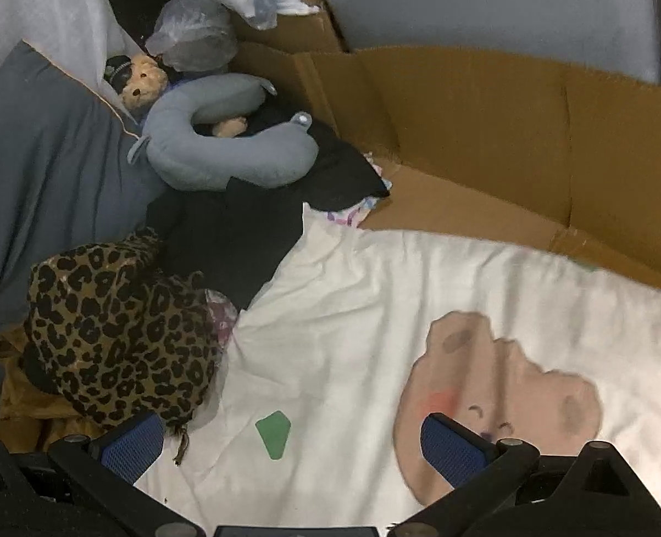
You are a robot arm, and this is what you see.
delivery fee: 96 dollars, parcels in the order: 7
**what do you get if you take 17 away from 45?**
45 minus 17 is 28.

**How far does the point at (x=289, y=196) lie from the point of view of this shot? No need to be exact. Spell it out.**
Twenty-one inches.

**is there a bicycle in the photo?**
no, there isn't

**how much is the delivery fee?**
the delivery fee is 96 dollars.

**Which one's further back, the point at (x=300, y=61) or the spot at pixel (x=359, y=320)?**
The point at (x=300, y=61).

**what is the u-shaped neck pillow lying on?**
the neck pillow is lying on some black fabric.

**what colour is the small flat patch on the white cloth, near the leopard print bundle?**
green

